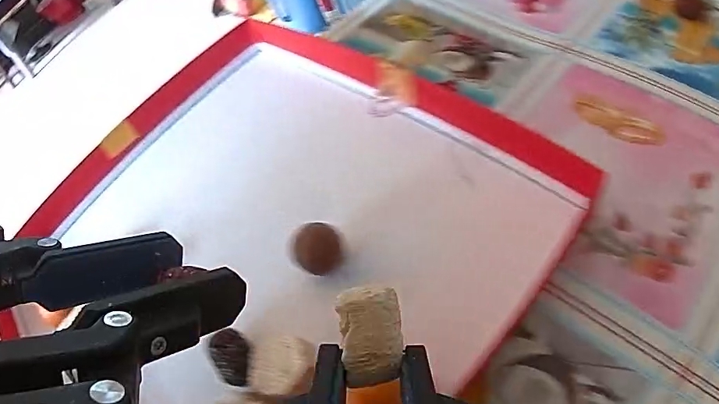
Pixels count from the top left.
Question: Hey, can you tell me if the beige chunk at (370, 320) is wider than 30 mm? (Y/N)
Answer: N.

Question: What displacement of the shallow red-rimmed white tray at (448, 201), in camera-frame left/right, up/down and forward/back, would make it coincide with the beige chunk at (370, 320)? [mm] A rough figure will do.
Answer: 36 mm left; 36 mm down; 108 mm back.

